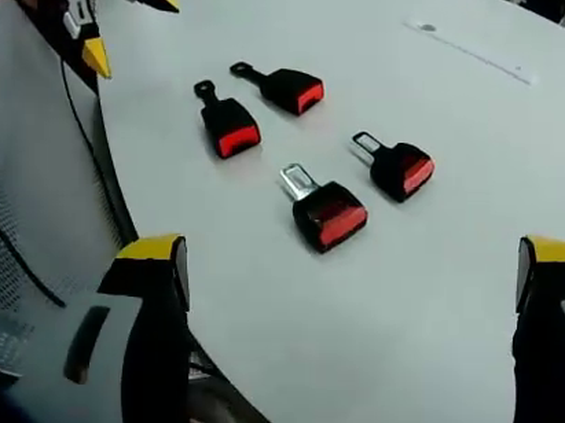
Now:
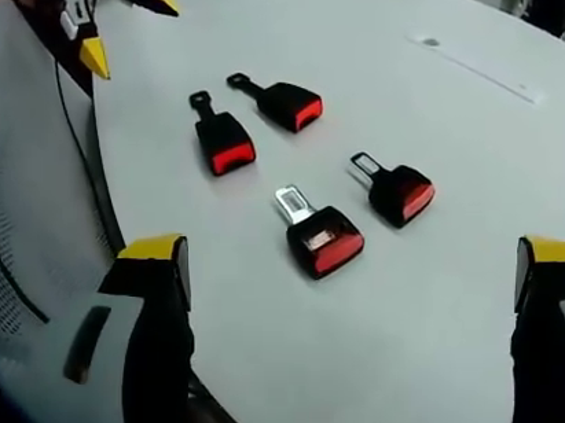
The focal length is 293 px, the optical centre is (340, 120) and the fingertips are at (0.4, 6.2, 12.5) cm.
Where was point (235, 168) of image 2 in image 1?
[241, 150]
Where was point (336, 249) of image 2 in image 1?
[340, 222]
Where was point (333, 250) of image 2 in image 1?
[337, 224]
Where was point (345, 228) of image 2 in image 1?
[349, 202]
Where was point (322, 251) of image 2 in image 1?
[327, 225]
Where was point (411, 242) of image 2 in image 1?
[413, 216]
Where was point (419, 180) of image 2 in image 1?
[419, 156]
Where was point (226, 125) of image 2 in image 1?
[231, 110]
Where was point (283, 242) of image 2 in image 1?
[289, 217]
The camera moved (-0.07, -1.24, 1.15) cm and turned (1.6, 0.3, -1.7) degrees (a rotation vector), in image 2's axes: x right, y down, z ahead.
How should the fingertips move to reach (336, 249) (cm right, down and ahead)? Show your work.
Same point in image 1: (340, 222)
Lens distortion: too large to triangulate
Depth ≈ 21.5 cm
Right of the camera ≈ -0.4 cm
Down from the camera ≈ 10.2 cm
Offset = (right, down, depth) − fingertips = (-0.4, 10.2, 21.5) − (0.4, 6.2, 12.5) = (-0.8, 4.0, 9.0) cm
If I closed now, would that point be between the fingertips? no
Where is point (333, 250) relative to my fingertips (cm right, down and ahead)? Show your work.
Same point in image 1: (337, 224)
Lens distortion: too large to triangulate
Depth ≈ 21.4 cm
Right of the camera ≈ -0.6 cm
Down from the camera ≈ 10.2 cm
Offset = (right, down, depth) − fingertips = (-0.6, 10.2, 21.4) − (0.4, 6.2, 12.5) = (-1.0, 4.0, 8.9) cm
If I closed now, would that point be between the fingertips? no
